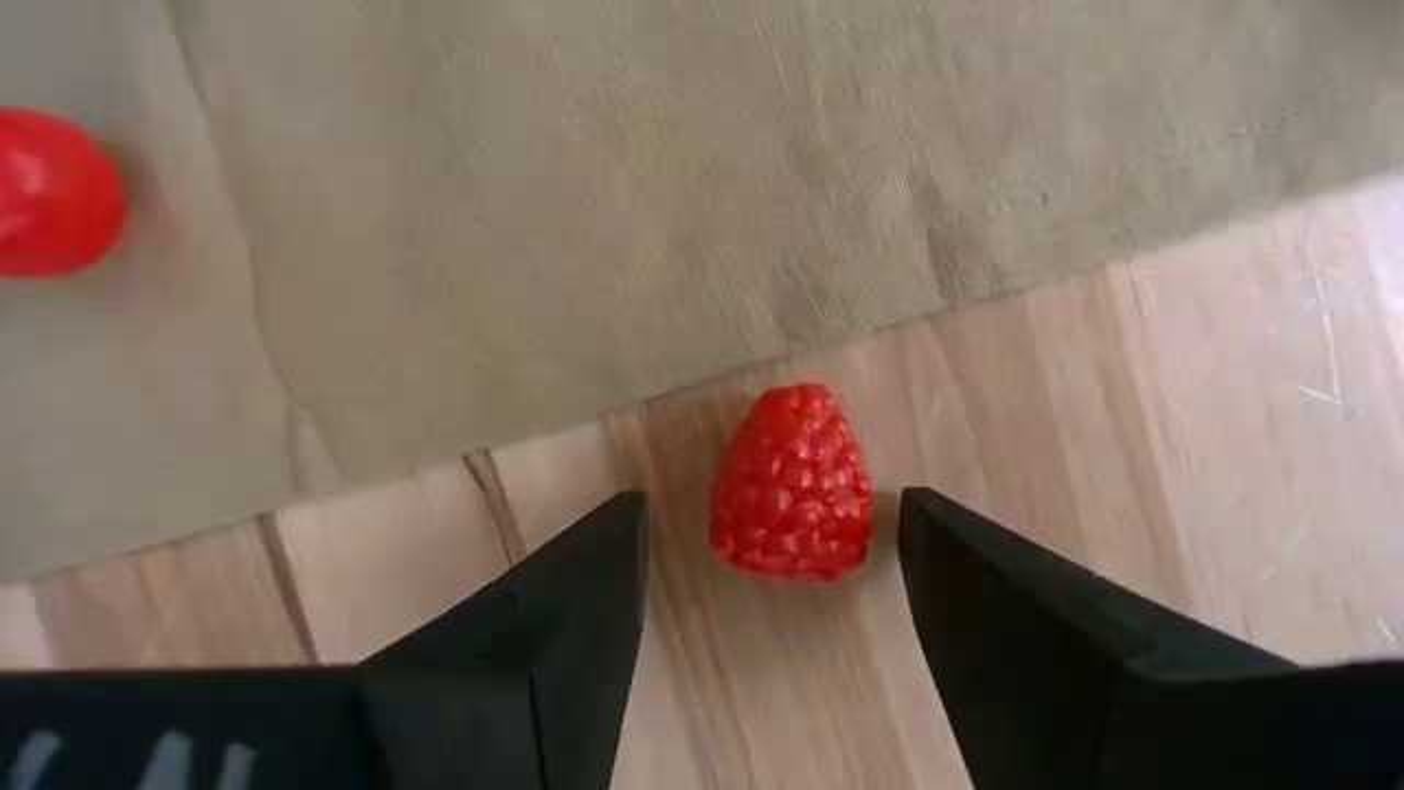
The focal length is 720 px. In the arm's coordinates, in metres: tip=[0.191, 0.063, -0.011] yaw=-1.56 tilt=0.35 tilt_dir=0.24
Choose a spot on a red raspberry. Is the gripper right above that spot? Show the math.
Red raspberry: at (795, 483)
Going straight down, the gripper lands at: (780, 518)
Gap right in the picture: about 0.002 m
Gap up in the picture: about 0.006 m
Picture right, in the arm's axes = (cos(yaw), sin(yaw)) = (cos(-1.56), sin(-1.56)) = (0.011, -1.000)
Picture up, in the arm's axes = (-sin(yaw), cos(yaw)) = (1.000, 0.011)
Move = gap right * picture right + gap up * picture up = 0.002 * (0.011, -1.000) + 0.006 * (1.000, 0.011) = (0.006, -0.002) m
Target = tip + move = (0.191, 0.063) + (0.006, -0.002) = (0.197, 0.061) m
Distance to move = sqrt(0.006^2 + (-0.002)^2) = 0.006 m
Lined up (within 0.02 m)? 0.006 < 0.02, so yes
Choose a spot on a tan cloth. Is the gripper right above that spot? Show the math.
Tan cloth: at (659, 198)
Going straight down, the gripper lands at: (780, 518)
Gap right in the picture: about -0.019 m
Gap up in the picture: about 0.049 m
Picture right, in the arm's axes = (cos(yaw), sin(yaw)) = (cos(-1.56), sin(-1.56)) = (0.011, -1.000)
Picture up, in the arm's axes = (-sin(yaw), cos(yaw)) = (1.000, 0.011)
Move = gap right * picture right + gap up * picture up = -0.019 * (0.011, -1.000) + 0.049 * (1.000, 0.011) = (0.049, 0.020) m
Target = tip + move = (0.191, 0.063) + (0.049, 0.020) = (0.240, 0.083) m
Distance to move = sqrt(0.049^2 + 0.020^2) = 0.053 m
Lined up (within 0.02 m)? 0.053 >= 0.02, so no
